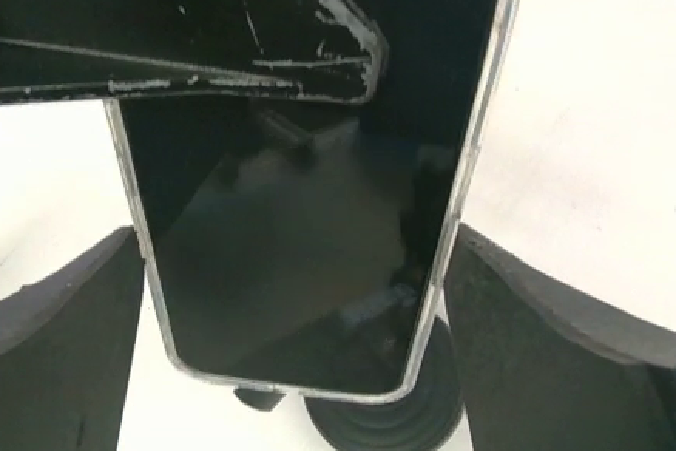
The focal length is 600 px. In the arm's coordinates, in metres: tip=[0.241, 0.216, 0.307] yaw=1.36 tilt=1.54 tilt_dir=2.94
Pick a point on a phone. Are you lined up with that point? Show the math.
Phone: at (295, 221)
Where the gripper would land if lowered straight down: (294, 238)
Error right in the image ~ 0.004 m
Error up in the image ~ -0.003 m
Image right, in the arm's axes = (cos(yaw), sin(yaw)) = (cos(1.36), sin(1.36)) = (0.209, 0.978)
Image up, in the arm's axes = (-sin(yaw), cos(yaw)) = (-0.978, 0.209)
Move = error right * image right + error up * image up = 0.004 * (0.209, 0.978) + (-0.003) * (-0.978, 0.209) = (0.004, 0.003) m
New position = tip + move = (0.241, 0.216) + (0.004, 0.003) = (0.245, 0.219) m
Distance to move = sqrt(0.004**2 + 0.003**2) = 0.005 m
Lined up (within 0.02 m)? 0.005 < 0.02, so yes
